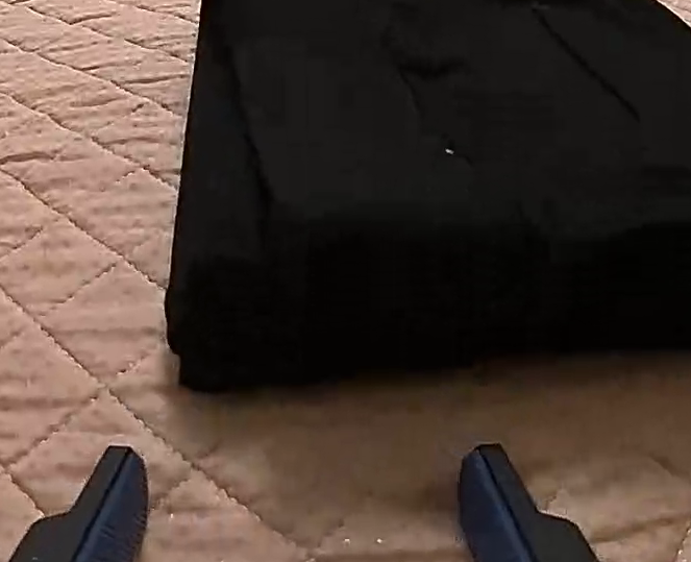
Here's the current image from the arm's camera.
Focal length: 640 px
1. The point at (547,362) and the point at (588,16): distance? I need it in centimeters.
15 centimetres
2. How far apart, point to point, are the point at (36,537) and the point at (380,149)? I need it in centimeters.
11 centimetres
3. what is distance of the point at (156,60) to the camera
I need it in centimeters.
24 centimetres
4. distance camera the point at (380,149)
I need it in centimeters.
15 centimetres
5. What's the range from the camera to the point at (383,206)? I need it in centimeters.
13 centimetres
6. Does the camera see the point at (588,16) at a greater distance than the point at (547,362)? (yes/no)
yes
7. Range to the point at (213,209)? I need it in centimeters.
13 centimetres
